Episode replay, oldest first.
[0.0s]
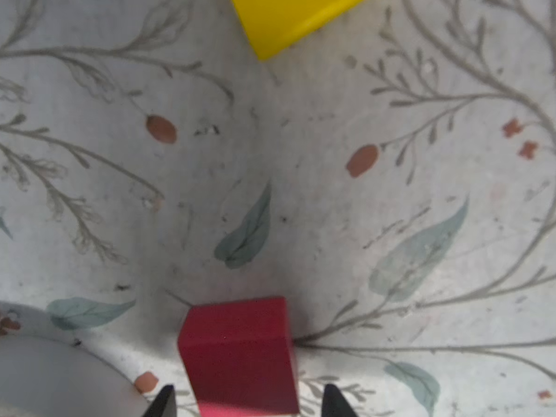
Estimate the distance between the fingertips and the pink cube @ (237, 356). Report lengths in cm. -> 2.0
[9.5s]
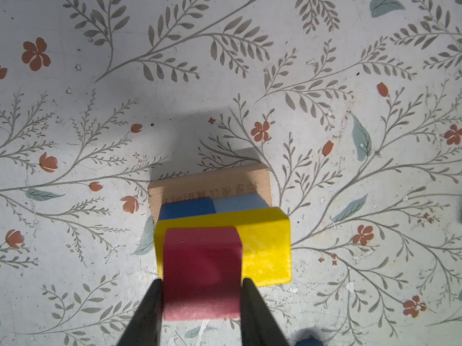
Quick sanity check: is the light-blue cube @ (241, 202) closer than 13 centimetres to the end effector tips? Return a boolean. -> true
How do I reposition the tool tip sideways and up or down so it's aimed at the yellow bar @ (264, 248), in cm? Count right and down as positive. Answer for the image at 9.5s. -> (+2.9, -0.4)
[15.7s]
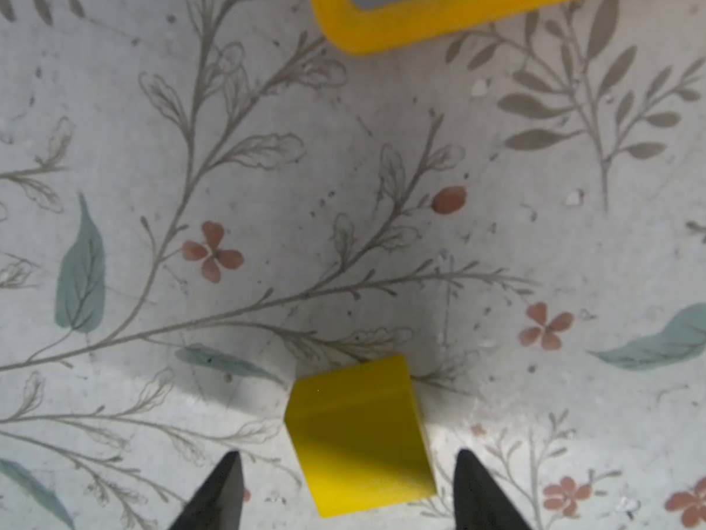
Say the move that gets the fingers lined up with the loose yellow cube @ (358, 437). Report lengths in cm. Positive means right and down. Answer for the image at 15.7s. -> (+0.4, -1.0)
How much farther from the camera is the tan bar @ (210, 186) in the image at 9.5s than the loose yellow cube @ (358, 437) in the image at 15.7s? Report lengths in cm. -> 6.0
